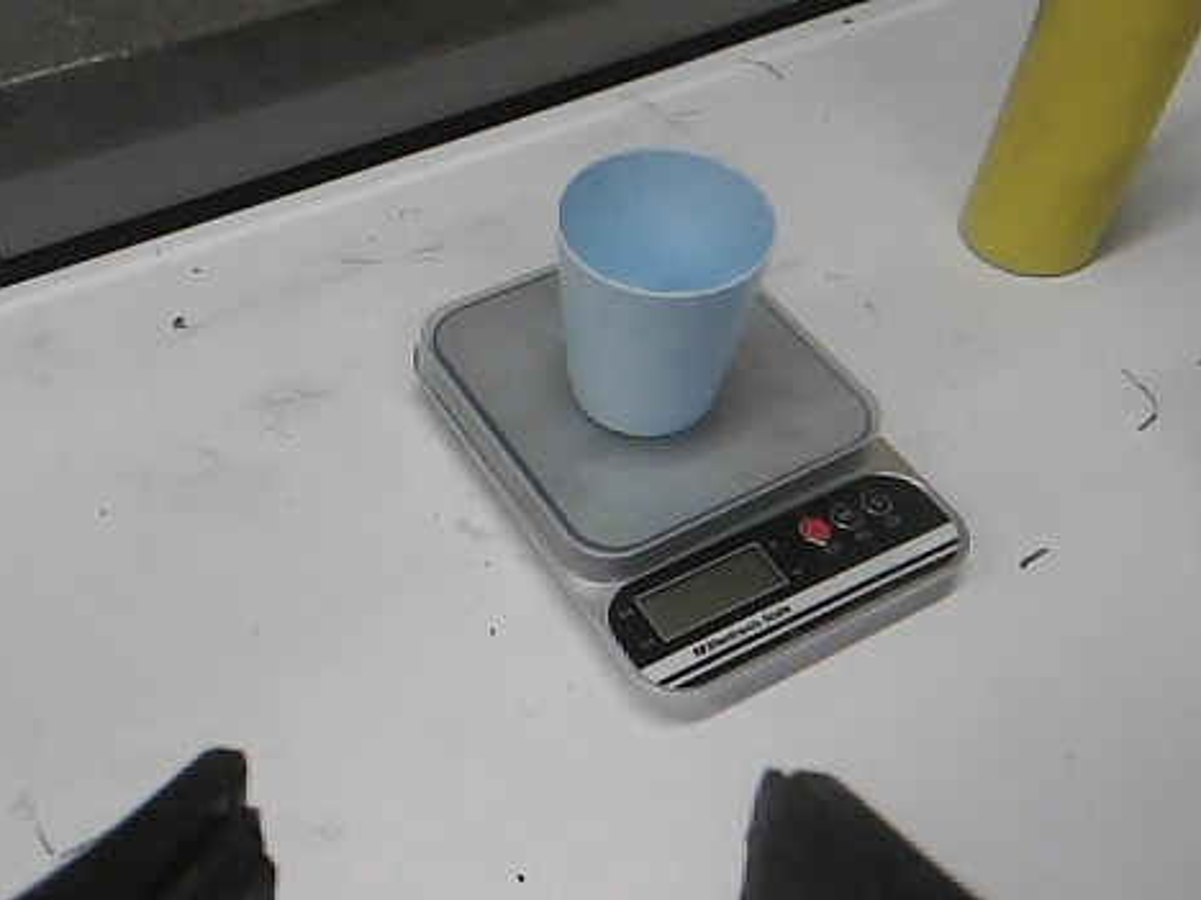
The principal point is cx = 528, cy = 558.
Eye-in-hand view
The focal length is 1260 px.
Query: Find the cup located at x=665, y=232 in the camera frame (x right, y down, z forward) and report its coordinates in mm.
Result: (51, -120, 463)
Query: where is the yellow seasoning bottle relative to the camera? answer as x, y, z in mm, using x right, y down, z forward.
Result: (230, -199, 511)
